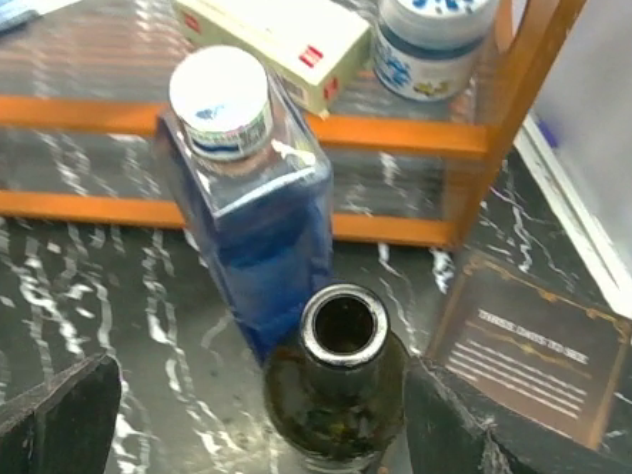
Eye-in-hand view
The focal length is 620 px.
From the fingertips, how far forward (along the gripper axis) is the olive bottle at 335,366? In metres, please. Something like 0.028 m.
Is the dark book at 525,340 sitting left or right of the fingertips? My answer: right.
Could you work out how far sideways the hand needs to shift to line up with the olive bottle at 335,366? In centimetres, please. Something like 2.3 cm to the right.
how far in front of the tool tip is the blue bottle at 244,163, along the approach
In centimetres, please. 9.6 cm in the pointing direction.
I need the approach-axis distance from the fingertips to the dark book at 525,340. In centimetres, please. Approximately 19.4 cm.
